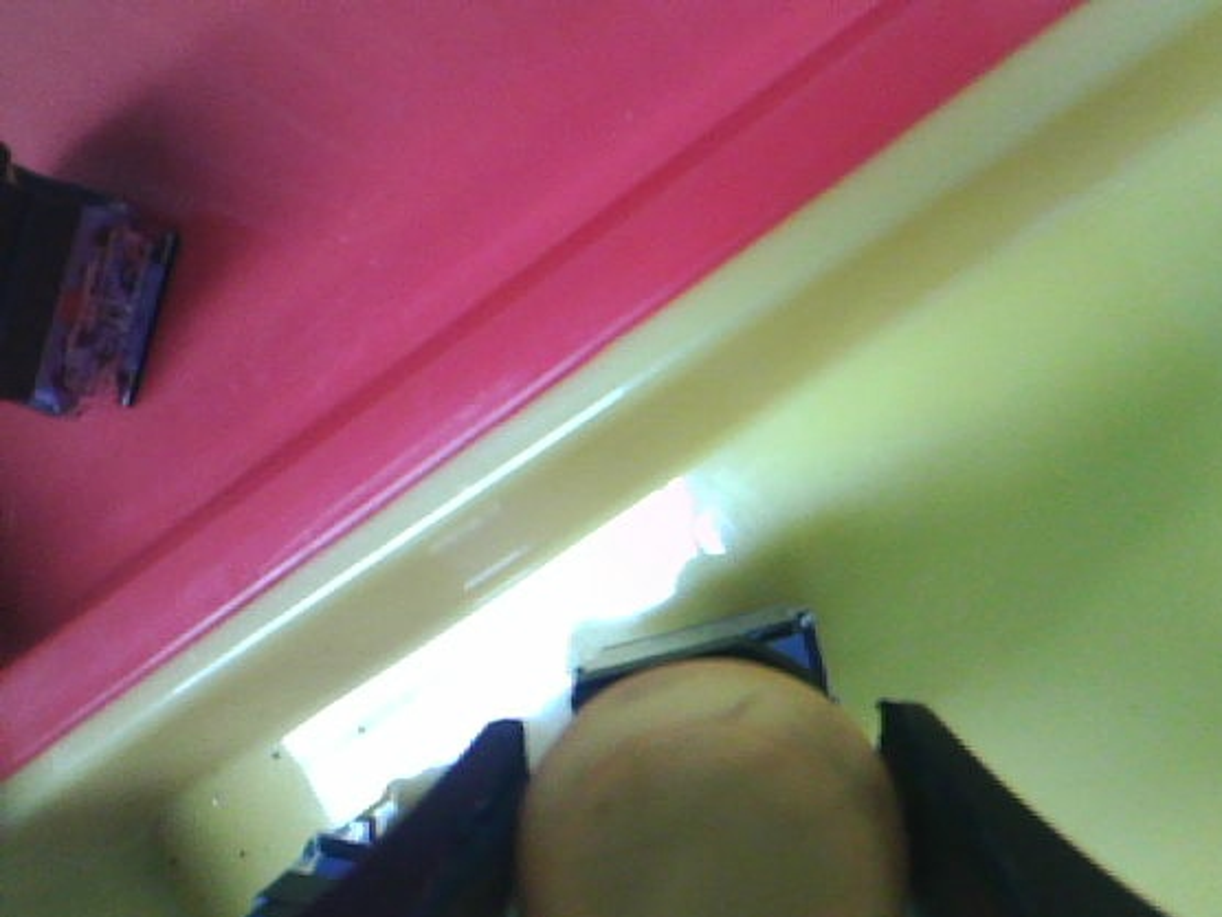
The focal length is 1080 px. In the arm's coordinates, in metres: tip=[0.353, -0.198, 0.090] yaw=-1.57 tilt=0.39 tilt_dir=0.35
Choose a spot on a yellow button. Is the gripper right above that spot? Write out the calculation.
Yellow button: at (717, 871)
Going straight down, the gripper lands at: (724, 799)
Offset right in the image ≈ 0.002 m
Offset up in the image ≈ 0.000 m
Image right, in the arm's axes = (cos(yaw), sin(yaw)) = (cos(-1.57), sin(-1.57)) = (0.001, -1.000)
Image up, in the arm's axes = (-sin(yaw), cos(yaw)) = (1.000, 0.001)
Move = offset right × image right + offset up × image up = 0.002 × (0.001, -1.000) + 0.000 × (1.000, 0.001) = (0.000, -0.002) m
Target = tip + move = (0.353, -0.198) + (0.000, -0.002) = (0.353, -0.200) m
Distance to move = √(0.000² + (-0.002)²) = 0.002 m
Lined up (within 0.02 m)? 0.002 < 0.02, so yes
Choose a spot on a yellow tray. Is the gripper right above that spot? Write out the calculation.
Yellow tray: at (1143, 438)
Going straight down, the gripper lands at: (724, 799)
Offset right in the image ≈ 0.061 m
Offset up in the image ≈ 0.041 m
Image right, in the arm's axes = (cos(yaw), sin(yaw)) = (cos(-1.57), sin(-1.57)) = (0.001, -1.000)
Image up, in the arm's axes = (-sin(yaw), cos(yaw)) = (1.000, 0.001)
Move = offset right × image right + offset up × image up = 0.061 × (0.001, -1.000) + 0.041 × (1.000, 0.001) = (0.041, -0.061) m
Target = tip + move = (0.353, -0.198) + (0.041, -0.061) = (0.394, -0.259) m
Distance to move = √(0.041² + (-0.061)²) = 0.073 m
Lined up (within 0.02 m)? 0.073 ≥ 0.02, so no
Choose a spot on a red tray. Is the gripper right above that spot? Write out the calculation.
Red tray: at (438, 221)
Going straight down, the gripper lands at: (724, 799)
Offset right in the image ≈ -0.058 m
Offset up in the image ≈ 0.083 m
Image right, in the arm's axes = (cos(yaw), sin(yaw)) = (cos(-1.57), sin(-1.57)) = (0.001, -1.000)
Image up, in the arm's axes = (-sin(yaw), cos(yaw)) = (1.000, 0.001)
Move = offset right × image right + offset up × image up = -0.058 × (0.001, -1.000) + 0.083 × (1.000, 0.001) = (0.083, 0.058) m
Target = tip + move = (0.353, -0.198) + (0.083, 0.058) = (0.436, -0.140) m
Distance to move = √(0.083² + 0.058²) = 0.101 m
Lined up (within 0.02 m)? 0.101 ≥ 0.02, so no
